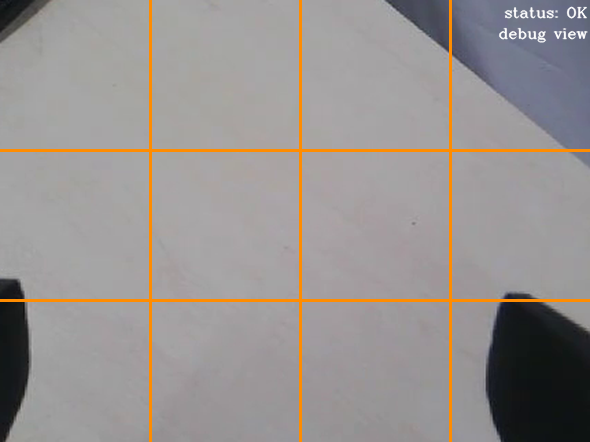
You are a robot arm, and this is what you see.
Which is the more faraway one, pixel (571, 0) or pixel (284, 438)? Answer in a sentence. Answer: Pixel (571, 0) is the more distant one.
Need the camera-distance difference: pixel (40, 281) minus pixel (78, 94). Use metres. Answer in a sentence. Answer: I'd say -0.051 m.
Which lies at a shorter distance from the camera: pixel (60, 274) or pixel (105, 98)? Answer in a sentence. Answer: The closer one is pixel (60, 274).
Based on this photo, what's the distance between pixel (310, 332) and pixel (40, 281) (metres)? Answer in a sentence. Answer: It comes to 0.147 m.
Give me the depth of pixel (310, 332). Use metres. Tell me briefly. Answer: About 0.382 m from the camera.
